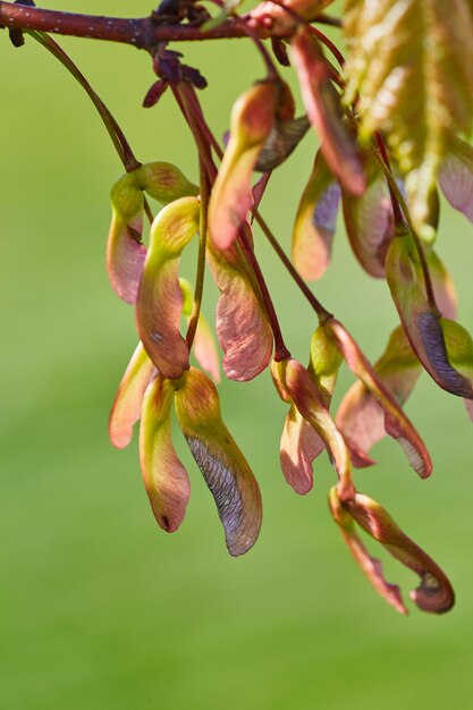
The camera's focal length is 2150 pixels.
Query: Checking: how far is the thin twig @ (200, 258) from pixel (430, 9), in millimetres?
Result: roughly 86mm
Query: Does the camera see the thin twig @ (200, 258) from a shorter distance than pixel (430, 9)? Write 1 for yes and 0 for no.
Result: 0
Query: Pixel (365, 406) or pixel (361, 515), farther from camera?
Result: pixel (365, 406)
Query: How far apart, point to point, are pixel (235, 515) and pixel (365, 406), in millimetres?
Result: roughly 55mm
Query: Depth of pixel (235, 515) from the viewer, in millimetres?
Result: roughly 363mm
